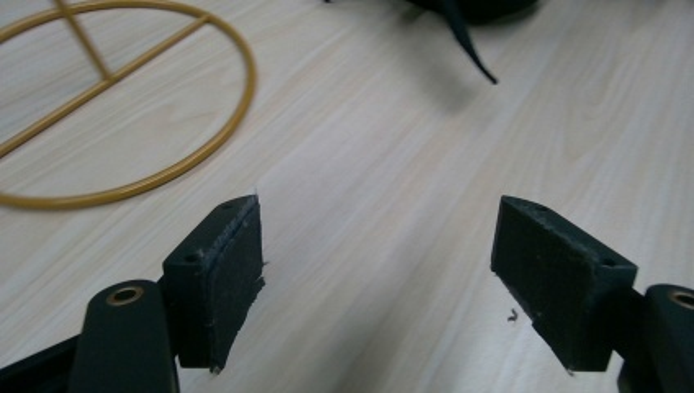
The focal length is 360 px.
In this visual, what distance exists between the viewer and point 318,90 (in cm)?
20.5

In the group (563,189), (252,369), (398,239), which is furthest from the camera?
(563,189)

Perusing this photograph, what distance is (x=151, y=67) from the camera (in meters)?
0.205

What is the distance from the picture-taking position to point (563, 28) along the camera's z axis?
0.259 meters

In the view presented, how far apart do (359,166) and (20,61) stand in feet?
0.660

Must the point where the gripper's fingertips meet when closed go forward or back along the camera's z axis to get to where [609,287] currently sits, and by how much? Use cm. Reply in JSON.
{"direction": "back", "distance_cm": 4.8}

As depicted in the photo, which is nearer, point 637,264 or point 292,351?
point 292,351

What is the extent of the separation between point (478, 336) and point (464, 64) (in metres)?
0.167

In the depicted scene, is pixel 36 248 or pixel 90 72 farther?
pixel 90 72

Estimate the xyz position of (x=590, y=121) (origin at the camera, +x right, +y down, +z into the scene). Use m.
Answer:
(0.144, -0.044, 0.209)

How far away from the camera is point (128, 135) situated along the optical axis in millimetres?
178

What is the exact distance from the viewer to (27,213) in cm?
15.2

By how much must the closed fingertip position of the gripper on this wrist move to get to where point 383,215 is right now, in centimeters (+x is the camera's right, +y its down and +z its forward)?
(0.7, 0.1, 5.2)

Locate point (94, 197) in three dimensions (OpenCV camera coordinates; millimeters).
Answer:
(-112, 0, 155)

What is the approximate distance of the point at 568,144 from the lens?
0.651 ft

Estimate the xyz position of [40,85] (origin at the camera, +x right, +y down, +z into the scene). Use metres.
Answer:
(-0.166, -0.060, 0.191)

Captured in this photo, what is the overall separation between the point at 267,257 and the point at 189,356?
0.081 m

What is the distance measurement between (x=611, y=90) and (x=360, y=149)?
173 millimetres

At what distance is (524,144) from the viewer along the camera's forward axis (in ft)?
0.641

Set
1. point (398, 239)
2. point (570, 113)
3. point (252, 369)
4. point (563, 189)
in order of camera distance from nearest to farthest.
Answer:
1. point (252, 369)
2. point (398, 239)
3. point (563, 189)
4. point (570, 113)

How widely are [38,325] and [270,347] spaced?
8.6cm

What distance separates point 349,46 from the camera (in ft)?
0.748

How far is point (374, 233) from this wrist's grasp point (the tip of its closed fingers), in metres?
0.048

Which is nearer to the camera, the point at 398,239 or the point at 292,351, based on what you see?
the point at 292,351

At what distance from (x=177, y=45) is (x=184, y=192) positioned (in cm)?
10.9

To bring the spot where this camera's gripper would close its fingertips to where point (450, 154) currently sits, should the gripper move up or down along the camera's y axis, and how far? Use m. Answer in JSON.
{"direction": "up", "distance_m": 0.030}

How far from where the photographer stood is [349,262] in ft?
0.499
